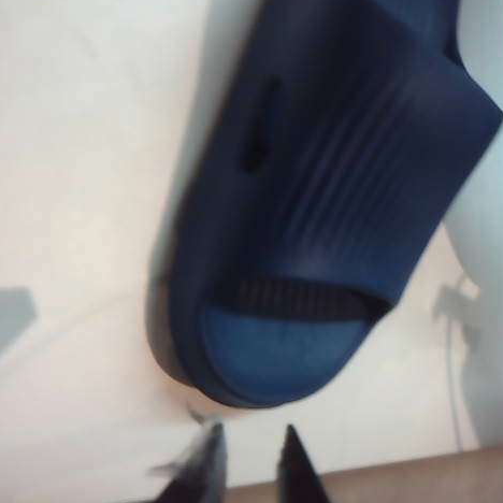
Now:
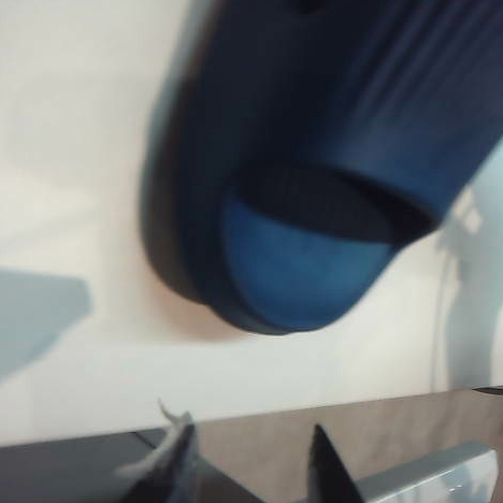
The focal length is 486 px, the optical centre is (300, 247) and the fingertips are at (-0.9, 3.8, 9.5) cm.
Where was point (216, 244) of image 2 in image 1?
[197, 342]
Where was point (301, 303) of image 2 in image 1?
[282, 380]
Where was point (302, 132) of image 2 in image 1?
[251, 255]
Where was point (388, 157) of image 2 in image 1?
[321, 263]
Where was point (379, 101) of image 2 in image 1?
[302, 228]
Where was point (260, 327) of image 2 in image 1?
[244, 403]
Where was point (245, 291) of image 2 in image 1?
[225, 376]
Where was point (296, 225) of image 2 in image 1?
[272, 318]
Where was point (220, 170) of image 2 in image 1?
[197, 288]
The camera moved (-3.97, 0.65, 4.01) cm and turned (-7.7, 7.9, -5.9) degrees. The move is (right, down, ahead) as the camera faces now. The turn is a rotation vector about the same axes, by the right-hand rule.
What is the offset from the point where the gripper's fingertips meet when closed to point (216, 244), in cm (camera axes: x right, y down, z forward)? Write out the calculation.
Match in image 1: (197, 342)
Lens distortion: small
With the camera's turn undone = (197, 342) rotated by (7.7, -7.9, 5.9) degrees = (120, 263)
Disparity in x = 120 − 216 = -96 px
Pixels from centre = 120 − 300 = -180 px
Depth = (focal length × move right − pixels from centre × move ahead) ÷ disparity = (486 × (-3.97) − (-180) × 4.01) ÷ (-96) = (-1929.42 − (-721.8)) ÷ (-96) = -1207.62 ÷ (-96) = 12.6 cm
Right of the camera = (x − centre x) × depth ÷ focal length = (216 − 300) × 12.6 ÷ 486 = -2.2 cm
Down from the camera = (y − centre y) × depth ÷ focal length = (244 − 247) × 12.6 ÷ 486 = -0.1 cm
Offset = (right, down, depth) − fingertips = (-2.2, -0.1, 12.6) − (-0.9, 3.8, 9.5) = (-1.3, -3.9, 3.1) cm
Would closing now pinch that exact spot? no
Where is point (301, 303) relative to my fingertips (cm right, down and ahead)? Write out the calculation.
Match in image 1: (282, 380)
Lens distortion: small
With the camera's turn undone = (282, 380) rotated by (7.7, -7.9, 5.9) degrees = (205, 308)
Disparity in x = 205 − 301 = -96 px
Pixels from centre = 205 − 300 = -95 px
Depth = (focal length × move right − pixels from centre × move ahead) ÷ disparity = (486 × (-3.97) − (-95) × 4.01) ÷ (-96) = (-1929.42 − (-380.95)) ÷ (-96) = -1548.47 ÷ (-96) = 16.1 cm
Right of the camera = (x − centre x) × depth ÷ focal length = (301 − 300) × 16.1 ÷ 486 = 0.0 cm
Down from the camera = (y − centre y) × depth ÷ focal length = (303 − 247) × 16.1 ÷ 486 = 1.9 cm
Offset = (right, down, depth) − fingertips = (0.0, 1.9, 16.1) − (-0.9, 3.8, 9.5) = (0.9, -1.9, 6.6) cm
Would closing now pinch that exact spot? no
